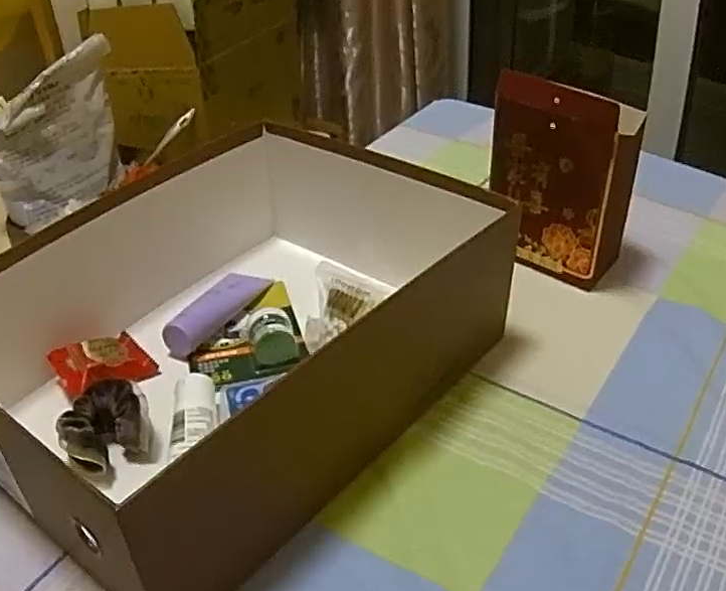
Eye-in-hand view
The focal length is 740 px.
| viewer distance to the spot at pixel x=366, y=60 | 181.3 centimeters |
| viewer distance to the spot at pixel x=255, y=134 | 59.9 centimeters |
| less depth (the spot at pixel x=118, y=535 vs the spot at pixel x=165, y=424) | the spot at pixel x=118, y=535 |
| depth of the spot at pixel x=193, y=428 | 45.1 centimeters |
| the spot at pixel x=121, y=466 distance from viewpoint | 46.0 centimeters |
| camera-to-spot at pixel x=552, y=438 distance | 47.1 centimeters |
